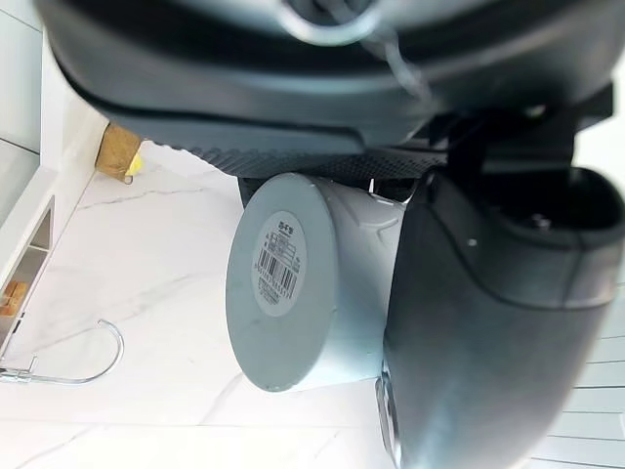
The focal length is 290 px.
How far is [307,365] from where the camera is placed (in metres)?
0.07

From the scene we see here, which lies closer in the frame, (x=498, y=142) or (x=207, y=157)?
(x=498, y=142)

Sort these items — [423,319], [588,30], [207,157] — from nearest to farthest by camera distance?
1. [588,30]
2. [423,319]
3. [207,157]

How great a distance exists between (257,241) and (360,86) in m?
0.07

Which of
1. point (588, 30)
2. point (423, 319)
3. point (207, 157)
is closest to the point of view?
point (588, 30)

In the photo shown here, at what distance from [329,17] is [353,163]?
0.137 ft

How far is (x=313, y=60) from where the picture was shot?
40 mm

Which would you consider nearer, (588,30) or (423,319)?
(588,30)

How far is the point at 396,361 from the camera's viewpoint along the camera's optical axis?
65 mm

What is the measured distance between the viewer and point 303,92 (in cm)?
4.3

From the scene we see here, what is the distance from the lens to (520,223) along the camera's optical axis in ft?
0.13

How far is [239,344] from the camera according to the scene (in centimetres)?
10.3

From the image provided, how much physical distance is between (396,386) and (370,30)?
67mm

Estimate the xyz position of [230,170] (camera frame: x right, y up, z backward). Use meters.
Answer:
(-0.031, 0.026, -0.095)

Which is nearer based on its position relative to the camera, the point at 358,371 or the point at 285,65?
the point at 285,65

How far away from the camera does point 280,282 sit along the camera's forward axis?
0.09m

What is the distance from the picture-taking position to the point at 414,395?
2.38 inches

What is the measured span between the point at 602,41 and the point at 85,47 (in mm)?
66

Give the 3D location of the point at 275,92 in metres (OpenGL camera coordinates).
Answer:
(-0.007, 0.023, -0.043)

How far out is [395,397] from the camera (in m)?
0.07

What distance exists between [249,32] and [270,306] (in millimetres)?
70

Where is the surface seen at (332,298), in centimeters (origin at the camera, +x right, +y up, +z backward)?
(0.2, -1.2, -7.0)

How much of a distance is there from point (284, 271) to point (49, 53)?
707mm
